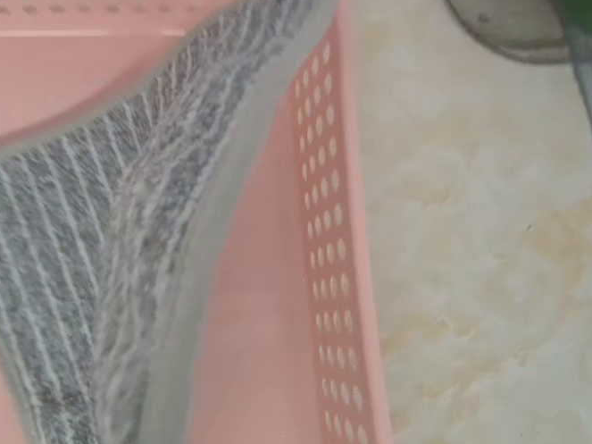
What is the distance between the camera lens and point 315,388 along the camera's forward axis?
1.101 feet

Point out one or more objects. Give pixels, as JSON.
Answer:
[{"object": "square dishcloth", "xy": [125, 249]}]

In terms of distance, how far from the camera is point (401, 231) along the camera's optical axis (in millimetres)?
363

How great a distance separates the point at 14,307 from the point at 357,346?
0.163m

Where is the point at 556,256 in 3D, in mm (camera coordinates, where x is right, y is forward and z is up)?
(147, 391, -15)

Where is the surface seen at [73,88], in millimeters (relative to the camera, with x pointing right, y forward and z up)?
(-123, 310, 68)

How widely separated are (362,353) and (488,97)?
0.196 meters

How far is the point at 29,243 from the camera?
0.283 m

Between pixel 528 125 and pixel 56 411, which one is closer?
pixel 56 411

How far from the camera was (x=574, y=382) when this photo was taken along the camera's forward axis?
1.261 feet

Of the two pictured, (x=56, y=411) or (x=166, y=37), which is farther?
(x=166, y=37)

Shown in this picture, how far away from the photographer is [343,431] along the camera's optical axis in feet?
0.971

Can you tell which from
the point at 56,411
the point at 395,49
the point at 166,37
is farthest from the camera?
the point at 395,49

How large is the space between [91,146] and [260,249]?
0.342ft

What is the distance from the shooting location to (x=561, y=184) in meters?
0.398

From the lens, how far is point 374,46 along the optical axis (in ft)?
1.225

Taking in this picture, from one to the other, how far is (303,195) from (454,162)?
0.335 feet

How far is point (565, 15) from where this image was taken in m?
0.394
